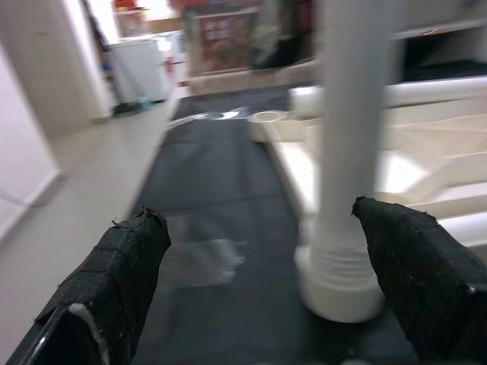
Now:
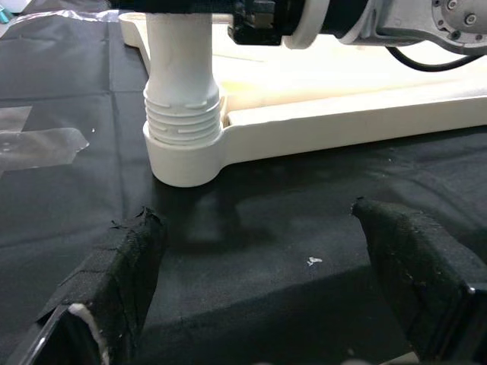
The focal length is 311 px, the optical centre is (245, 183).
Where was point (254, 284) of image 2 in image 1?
out of view
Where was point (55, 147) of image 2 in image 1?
[211, 261]
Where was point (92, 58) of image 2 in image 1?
[228, 158]
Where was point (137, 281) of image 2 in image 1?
on the gripper
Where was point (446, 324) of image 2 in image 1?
on the gripper
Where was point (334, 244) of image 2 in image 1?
out of view
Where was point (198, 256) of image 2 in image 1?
out of view
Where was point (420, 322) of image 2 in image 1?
on the gripper
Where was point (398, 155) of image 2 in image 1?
out of view
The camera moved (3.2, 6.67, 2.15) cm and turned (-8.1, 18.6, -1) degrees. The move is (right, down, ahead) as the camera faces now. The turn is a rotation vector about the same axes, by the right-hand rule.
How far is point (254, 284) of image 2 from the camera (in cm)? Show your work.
Match in image 1: out of view, so can't triangulate
Depth ≈ 19.6 cm
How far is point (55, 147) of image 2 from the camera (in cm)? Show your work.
Match in image 1: (211, 261)
Lens distortion: small
Without the rotation = (211, 261) rotated by (8.1, -18.6, 1) degrees = (102, 219)
Shift in y = 219 − 147 = 72 px
Pixels from centre = 219 − 183 = 36 px
Depth = (focal length × move down − pixels from centre × move ahead) / shift = (311 × 6.67 − 36 × 2.15) / 72 = (2074.37 − 77.4) / 72 = 1996.97 / 72 = 27.7 cm
